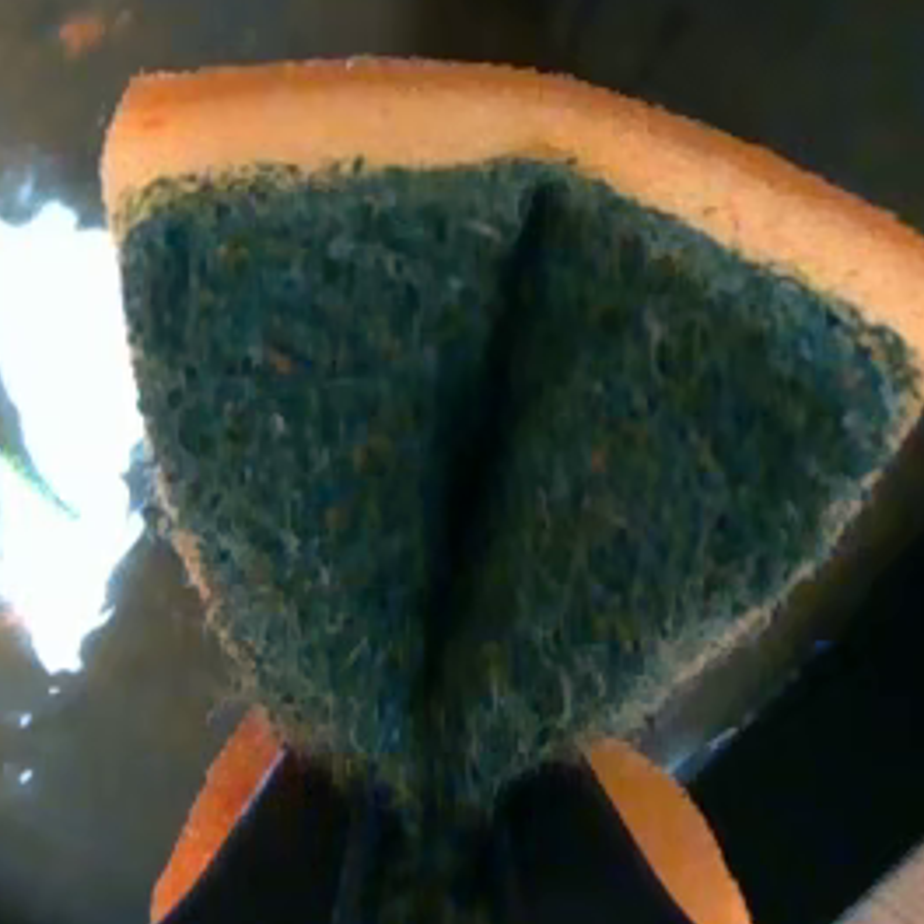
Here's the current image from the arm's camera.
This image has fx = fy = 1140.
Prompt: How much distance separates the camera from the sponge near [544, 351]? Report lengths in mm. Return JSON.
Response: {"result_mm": 73}

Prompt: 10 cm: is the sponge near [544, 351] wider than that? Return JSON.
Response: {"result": false}

